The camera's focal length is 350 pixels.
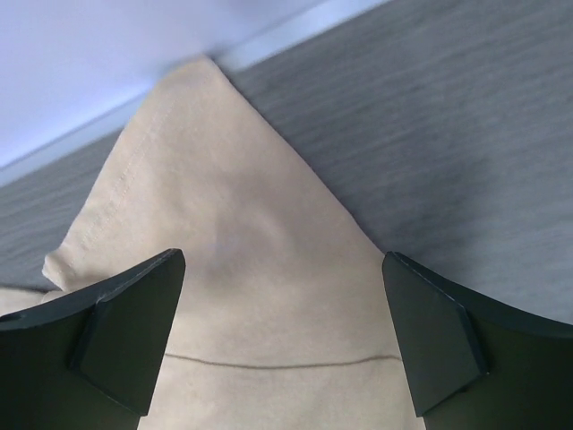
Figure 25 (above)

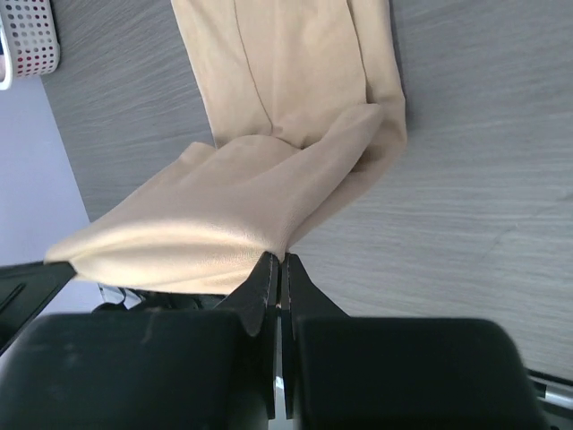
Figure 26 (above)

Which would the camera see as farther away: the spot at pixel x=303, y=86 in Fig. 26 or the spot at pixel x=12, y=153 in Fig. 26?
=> The spot at pixel x=12, y=153 in Fig. 26.
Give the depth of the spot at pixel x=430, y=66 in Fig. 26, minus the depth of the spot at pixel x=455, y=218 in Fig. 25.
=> 11.3 cm.
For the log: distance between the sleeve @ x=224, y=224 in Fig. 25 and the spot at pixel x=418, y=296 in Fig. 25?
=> Roughly 10.6 cm.
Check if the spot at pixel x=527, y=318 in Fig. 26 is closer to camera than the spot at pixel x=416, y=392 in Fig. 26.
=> No.
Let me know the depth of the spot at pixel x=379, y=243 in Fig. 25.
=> Roughly 15.6 cm.
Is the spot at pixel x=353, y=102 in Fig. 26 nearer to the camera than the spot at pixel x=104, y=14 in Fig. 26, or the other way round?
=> The spot at pixel x=353, y=102 in Fig. 26.
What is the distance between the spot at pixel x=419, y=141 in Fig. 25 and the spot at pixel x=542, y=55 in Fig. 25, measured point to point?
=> Roughly 5.0 cm.
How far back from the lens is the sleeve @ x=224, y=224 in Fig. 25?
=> Roughly 18.3 cm.
